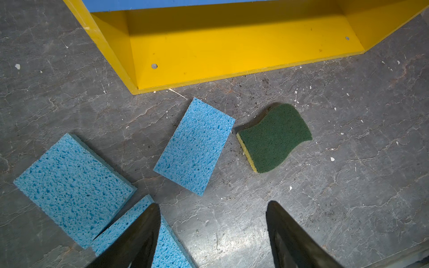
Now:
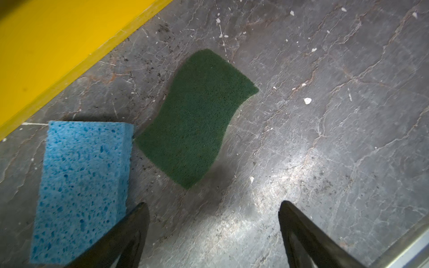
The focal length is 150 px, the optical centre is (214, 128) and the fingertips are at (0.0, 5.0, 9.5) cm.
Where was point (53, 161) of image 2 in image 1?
[189, 119]
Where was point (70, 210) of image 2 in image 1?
[188, 152]
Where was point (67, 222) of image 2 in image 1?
[184, 158]
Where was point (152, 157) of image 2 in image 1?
[249, 145]
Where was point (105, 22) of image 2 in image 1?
[239, 62]
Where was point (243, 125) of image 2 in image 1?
[294, 154]
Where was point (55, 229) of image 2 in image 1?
[176, 158]
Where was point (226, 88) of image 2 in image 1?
[298, 130]
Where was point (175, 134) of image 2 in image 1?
[265, 139]
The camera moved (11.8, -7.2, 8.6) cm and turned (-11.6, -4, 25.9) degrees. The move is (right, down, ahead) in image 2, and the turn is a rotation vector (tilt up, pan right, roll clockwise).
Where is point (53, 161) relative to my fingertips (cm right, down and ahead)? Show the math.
In image 1: (189, 119)
Lens distortion: small
Corrected for the turn = (189, 119) rotated by (11.6, 4, -25.9) degrees = (191, 99)
Disparity in x = 191 − 53 = 138 px
Pixels from centre = 191 − 214 = -23 px
Depth = (focal length × move right − pixels from centre × move ahead) / disparity = (150 × 11.8 − (-23) × 8.6) / 138 = (1770 − (-197.8)) / 138 = 1967.8 / 138 = 14.3 cm
Right of the camera ≈ -15.3 cm
Down from the camera ≈ 3.0 cm
From the fingertips = (right, down, depth) − fingertips = (-15.3, 3.0, 14.3) − (0.0, 5.0, 9.5) = (-15.3, -2.0, 4.8) cm
Is that point where the fingertips would close? no
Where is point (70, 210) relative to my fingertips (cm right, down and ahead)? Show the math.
In image 1: (188, 152)
Lens distortion: small
Corrected for the turn = (188, 152) rotated by (11.6, 4, -25.9) degrees = (205, 129)
Disparity in x = 205 − 70 = 135 px
Pixels from centre = 205 − 214 = -9 px
Depth = (focal length × move right − pixels from centre × move ahead) / disparity = (150 × 11.8 − (-9) × 8.6) / 135 = (1770 − (-77.4)) / 135 = 1847.4 / 135 = 13.7 cm
Right of the camera ≈ -13.1 cm
Down from the camera ≈ 7.1 cm
From the fingertips = (right, down, depth) − fingertips = (-13.1, 7.1, 13.7) − (0.0, 5.0, 9.5) = (-13.1, 2.1, 4.2) cm
Is that point where the fingertips would close? no
